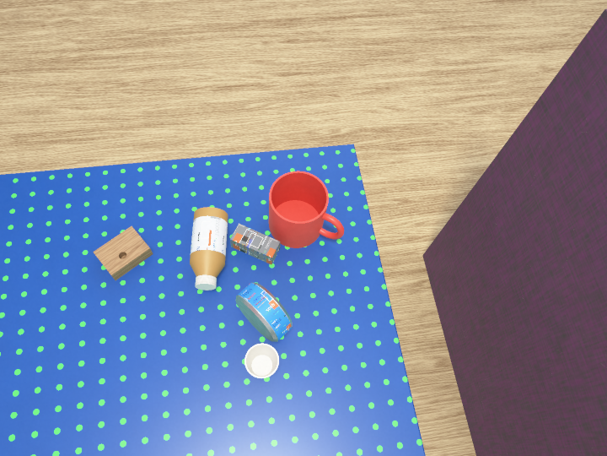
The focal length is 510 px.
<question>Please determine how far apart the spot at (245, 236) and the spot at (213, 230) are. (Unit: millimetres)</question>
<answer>50</answer>
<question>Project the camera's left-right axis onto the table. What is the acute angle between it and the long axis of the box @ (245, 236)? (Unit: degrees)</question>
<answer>24</answer>
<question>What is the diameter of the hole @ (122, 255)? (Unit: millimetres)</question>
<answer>11</answer>
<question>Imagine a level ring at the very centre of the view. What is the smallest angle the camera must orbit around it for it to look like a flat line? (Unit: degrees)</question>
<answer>64</answer>
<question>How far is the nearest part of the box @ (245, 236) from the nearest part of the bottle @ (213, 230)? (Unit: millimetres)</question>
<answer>5</answer>
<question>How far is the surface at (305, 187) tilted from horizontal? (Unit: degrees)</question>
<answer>90</answer>
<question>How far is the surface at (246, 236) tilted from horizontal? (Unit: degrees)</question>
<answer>0</answer>
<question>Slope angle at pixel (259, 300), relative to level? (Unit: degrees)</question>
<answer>10</answer>
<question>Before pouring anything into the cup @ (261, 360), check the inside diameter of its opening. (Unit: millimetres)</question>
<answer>43</answer>
